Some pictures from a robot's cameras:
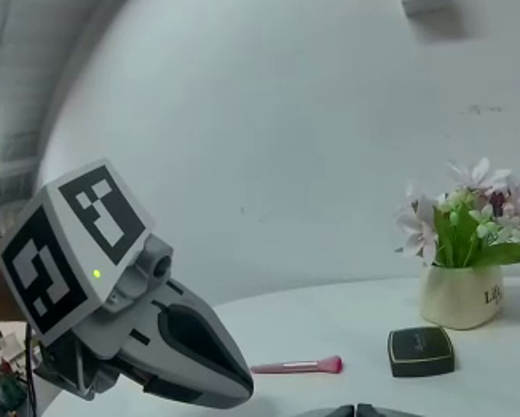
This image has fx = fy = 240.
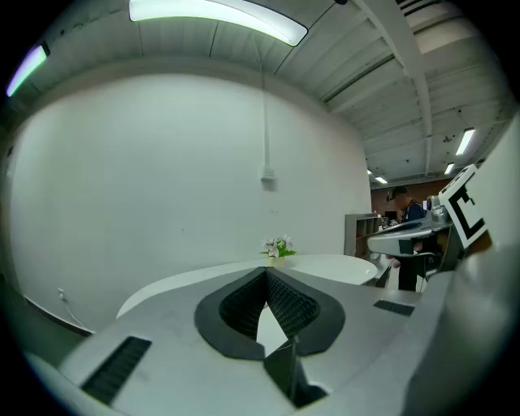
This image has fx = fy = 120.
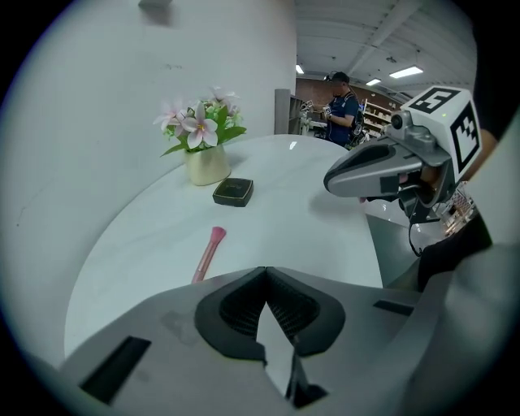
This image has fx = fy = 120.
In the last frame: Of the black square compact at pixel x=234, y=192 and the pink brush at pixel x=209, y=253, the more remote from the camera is the black square compact.
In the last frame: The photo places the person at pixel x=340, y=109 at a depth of 112.6 centimetres.
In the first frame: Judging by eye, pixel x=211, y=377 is 14.8 centimetres from the camera.
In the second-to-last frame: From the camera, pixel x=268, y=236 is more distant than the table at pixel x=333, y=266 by 22.1 centimetres.
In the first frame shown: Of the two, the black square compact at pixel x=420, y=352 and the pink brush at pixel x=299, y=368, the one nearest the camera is the black square compact.
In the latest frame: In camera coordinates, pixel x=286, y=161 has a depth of 33.7 centimetres.
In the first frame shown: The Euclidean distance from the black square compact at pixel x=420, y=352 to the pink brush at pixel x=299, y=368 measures 13.5 centimetres.
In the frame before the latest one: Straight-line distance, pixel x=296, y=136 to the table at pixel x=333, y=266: 103.9 centimetres.
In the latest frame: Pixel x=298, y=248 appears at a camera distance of 15.4 centimetres.
